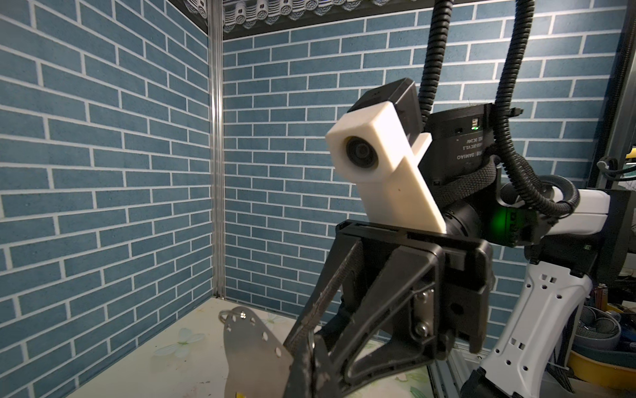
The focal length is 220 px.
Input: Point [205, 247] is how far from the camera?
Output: It's about 813 millimetres away.
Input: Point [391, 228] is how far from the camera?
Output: It's about 143 millimetres away.
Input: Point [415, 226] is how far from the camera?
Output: It's about 135 millimetres away.
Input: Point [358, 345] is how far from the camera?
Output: It's about 106 millimetres away.
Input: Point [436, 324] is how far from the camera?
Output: It's about 120 millimetres away.
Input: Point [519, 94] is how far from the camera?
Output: It's about 522 millimetres away.
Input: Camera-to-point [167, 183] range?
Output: Roughly 637 millimetres from the viewpoint.
